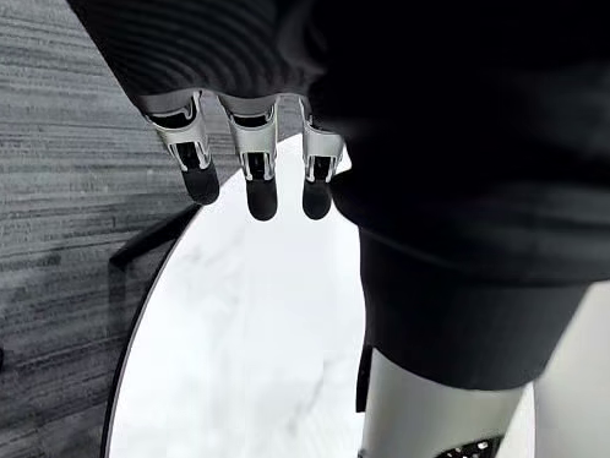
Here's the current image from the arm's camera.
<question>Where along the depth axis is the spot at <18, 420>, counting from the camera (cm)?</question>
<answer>Its depth is about 55.5 cm.</answer>
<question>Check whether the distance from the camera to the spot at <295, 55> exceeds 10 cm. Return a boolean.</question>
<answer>False</answer>
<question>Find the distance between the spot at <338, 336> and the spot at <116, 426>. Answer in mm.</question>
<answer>Approximately 201 mm.</answer>
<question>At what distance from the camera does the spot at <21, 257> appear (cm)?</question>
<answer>Around 59.8 cm.</answer>
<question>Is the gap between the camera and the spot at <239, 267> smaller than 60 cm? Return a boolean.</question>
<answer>True</answer>
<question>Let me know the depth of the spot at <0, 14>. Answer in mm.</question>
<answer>660 mm from the camera.</answer>
